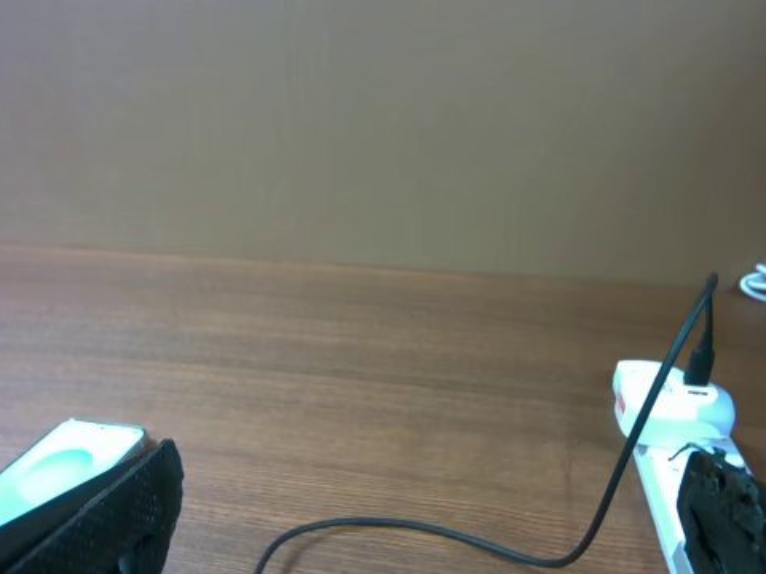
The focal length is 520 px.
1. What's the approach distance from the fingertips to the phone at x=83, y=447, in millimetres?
To be level with the phone at x=83, y=447, the gripper must still advance 193 mm.
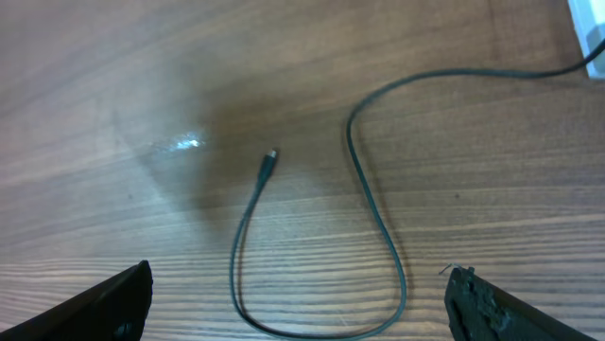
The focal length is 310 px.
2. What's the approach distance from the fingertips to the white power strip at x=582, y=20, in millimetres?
To be level with the white power strip at x=582, y=20, the gripper must still advance 175 mm.
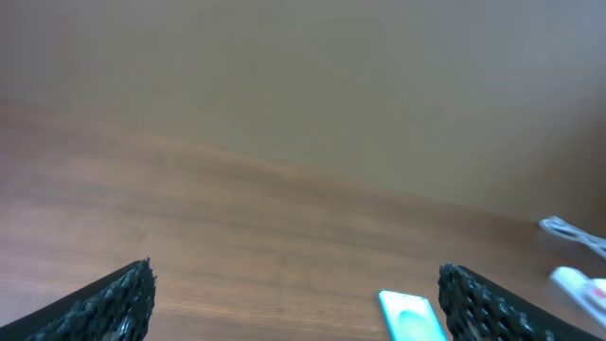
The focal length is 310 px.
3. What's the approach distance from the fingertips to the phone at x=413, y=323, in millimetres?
To be level with the phone at x=413, y=323, the gripper must still advance 169 mm.
